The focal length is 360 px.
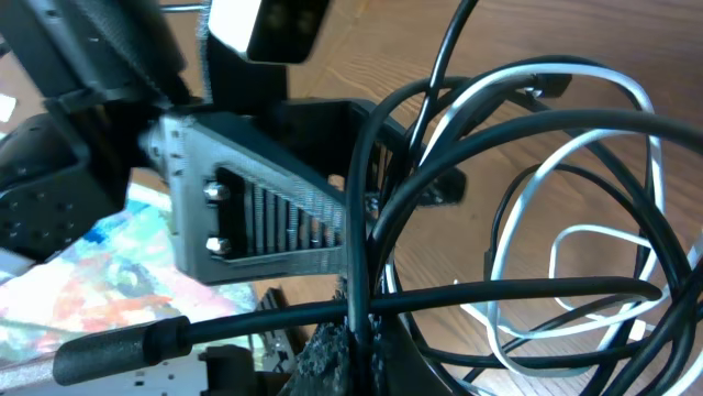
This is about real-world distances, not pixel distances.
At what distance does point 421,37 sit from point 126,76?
1.843 feet

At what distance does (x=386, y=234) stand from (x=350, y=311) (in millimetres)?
26

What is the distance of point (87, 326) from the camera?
3.025ft

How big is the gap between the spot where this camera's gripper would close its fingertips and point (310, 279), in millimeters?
518

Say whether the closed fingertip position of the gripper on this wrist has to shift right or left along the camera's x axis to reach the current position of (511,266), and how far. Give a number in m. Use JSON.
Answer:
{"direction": "right", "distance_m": 0.169}

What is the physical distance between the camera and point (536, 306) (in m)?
0.336

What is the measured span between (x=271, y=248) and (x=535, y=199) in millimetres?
332

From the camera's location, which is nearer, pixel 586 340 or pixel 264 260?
pixel 264 260

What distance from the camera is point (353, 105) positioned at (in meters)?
0.199

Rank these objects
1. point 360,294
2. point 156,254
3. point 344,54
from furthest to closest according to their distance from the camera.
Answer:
point 156,254 > point 344,54 > point 360,294

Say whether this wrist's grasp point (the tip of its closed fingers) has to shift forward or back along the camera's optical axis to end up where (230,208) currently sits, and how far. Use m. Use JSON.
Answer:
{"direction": "forward", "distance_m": 0.033}

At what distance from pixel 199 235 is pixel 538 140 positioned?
385mm

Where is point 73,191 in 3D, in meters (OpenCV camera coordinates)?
(-0.140, -0.002, 0.179)

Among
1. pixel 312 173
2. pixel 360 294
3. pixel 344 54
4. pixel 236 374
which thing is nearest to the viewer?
pixel 360 294

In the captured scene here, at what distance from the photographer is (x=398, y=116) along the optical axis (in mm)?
587

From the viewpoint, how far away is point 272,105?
169 mm

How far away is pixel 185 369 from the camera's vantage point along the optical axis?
0.393 metres

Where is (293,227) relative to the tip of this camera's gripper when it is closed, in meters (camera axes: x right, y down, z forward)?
(-0.019, -0.024, 0.031)

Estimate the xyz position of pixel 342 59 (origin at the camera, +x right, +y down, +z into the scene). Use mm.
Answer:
(-14, -309, 809)

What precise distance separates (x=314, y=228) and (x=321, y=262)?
0.012 m

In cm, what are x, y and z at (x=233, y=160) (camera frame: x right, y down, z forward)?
(-3.8, -1.2, 11.8)

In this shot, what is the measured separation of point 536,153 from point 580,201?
0.245ft

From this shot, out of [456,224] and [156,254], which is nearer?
[456,224]

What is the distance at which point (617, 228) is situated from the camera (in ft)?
1.021

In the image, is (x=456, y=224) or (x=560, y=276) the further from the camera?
(x=456, y=224)

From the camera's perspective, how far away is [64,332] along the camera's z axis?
0.903 meters

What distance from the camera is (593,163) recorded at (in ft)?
1.127
